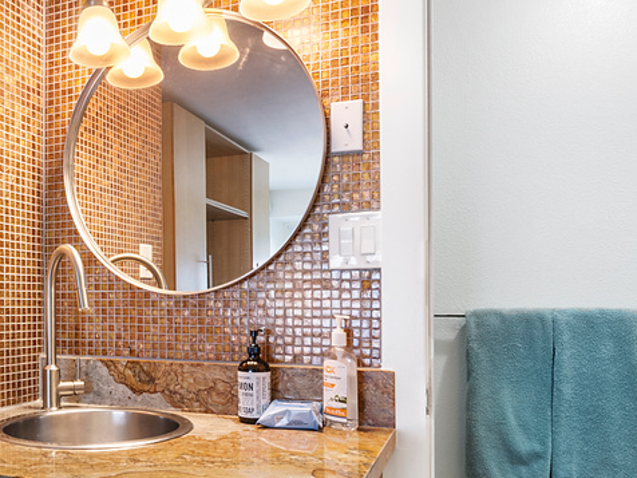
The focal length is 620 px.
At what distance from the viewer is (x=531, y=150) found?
8.10 feet

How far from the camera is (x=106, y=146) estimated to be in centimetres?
160

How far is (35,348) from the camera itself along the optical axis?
1.55 metres

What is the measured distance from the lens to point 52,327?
1356 millimetres

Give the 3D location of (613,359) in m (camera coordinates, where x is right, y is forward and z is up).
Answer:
(0.92, 2.26, -0.40)

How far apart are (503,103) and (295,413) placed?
1630mm

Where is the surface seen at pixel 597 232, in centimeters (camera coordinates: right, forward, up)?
(90, 240, 1)

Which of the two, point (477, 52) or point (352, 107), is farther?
point (477, 52)

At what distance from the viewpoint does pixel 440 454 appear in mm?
2412

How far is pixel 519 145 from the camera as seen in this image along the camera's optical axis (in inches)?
97.6

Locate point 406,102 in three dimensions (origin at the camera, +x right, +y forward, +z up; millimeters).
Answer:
(167, 1427, 282)

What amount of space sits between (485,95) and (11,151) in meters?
1.72

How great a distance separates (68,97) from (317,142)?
0.71 metres

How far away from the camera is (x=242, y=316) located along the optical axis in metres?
1.47

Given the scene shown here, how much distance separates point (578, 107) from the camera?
245 cm

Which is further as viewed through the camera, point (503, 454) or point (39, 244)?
point (503, 454)

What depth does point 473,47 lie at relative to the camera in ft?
8.37

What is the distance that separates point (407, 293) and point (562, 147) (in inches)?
51.5

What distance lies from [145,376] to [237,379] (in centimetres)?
25

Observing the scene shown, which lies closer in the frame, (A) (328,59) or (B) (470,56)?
(A) (328,59)

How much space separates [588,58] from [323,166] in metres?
1.40

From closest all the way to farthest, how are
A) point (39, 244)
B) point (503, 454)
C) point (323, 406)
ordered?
point (323, 406), point (39, 244), point (503, 454)

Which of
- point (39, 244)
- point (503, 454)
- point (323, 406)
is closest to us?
point (323, 406)
